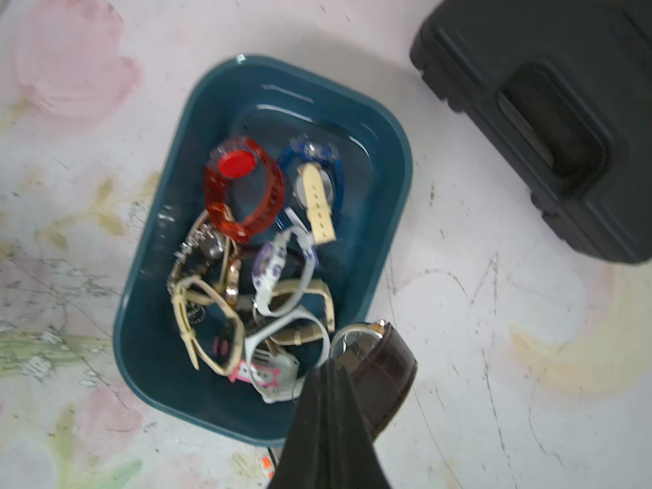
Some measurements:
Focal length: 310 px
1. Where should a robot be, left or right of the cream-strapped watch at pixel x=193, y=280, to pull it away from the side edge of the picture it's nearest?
Right.
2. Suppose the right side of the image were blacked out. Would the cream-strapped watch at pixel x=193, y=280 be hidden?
No.
